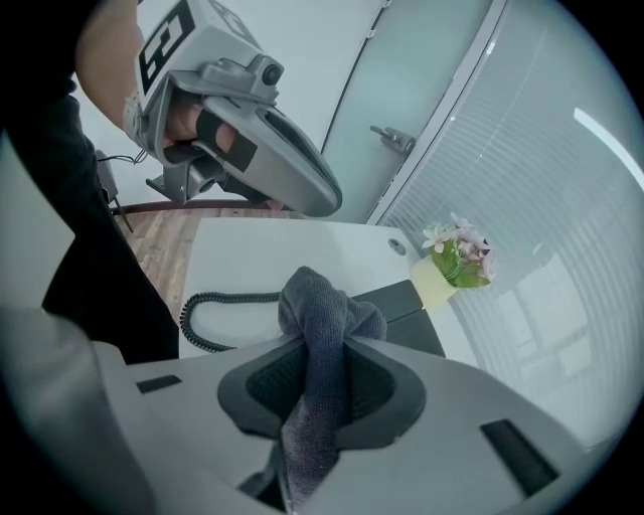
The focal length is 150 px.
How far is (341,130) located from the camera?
90.2 centimetres

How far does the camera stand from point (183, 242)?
0.95 metres

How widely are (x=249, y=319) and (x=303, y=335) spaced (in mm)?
131

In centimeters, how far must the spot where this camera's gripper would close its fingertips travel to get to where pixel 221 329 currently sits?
14.6

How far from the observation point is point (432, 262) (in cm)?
31.5

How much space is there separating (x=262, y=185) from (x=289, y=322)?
0.10 metres

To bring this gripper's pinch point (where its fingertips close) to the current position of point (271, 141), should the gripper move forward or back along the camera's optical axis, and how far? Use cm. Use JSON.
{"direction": "back", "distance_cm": 3.8}

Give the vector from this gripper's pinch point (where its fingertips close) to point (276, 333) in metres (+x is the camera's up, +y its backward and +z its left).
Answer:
(-0.050, -0.085, 0.057)

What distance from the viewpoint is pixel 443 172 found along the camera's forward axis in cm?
37.4

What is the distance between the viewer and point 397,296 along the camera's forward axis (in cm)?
18.9

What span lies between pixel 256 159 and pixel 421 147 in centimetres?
59.9

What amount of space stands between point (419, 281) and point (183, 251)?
4.637ft

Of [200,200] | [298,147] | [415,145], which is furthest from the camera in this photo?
[200,200]

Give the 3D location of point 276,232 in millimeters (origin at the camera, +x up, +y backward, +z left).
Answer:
(53, -307, 97)

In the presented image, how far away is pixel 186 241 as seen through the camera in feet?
3.18

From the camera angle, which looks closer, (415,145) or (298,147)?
(298,147)

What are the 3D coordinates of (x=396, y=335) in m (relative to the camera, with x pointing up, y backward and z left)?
(-0.095, -0.164, -0.091)

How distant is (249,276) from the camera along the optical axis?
0.755ft

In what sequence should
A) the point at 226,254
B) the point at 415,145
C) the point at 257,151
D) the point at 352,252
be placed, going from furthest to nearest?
the point at 415,145 > the point at 352,252 > the point at 226,254 > the point at 257,151

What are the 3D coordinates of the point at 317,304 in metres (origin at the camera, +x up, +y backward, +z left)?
(-0.031, -0.100, 0.004)

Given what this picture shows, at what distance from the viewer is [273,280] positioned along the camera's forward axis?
9.51 inches

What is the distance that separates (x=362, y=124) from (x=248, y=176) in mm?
994

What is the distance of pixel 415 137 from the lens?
0.42 metres

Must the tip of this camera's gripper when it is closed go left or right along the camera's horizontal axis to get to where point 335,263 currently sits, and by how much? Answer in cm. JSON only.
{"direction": "right", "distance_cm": 3.3}

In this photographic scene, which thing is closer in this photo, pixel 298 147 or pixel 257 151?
pixel 257 151

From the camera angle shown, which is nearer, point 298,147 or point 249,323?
point 298,147

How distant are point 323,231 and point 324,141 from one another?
1199mm
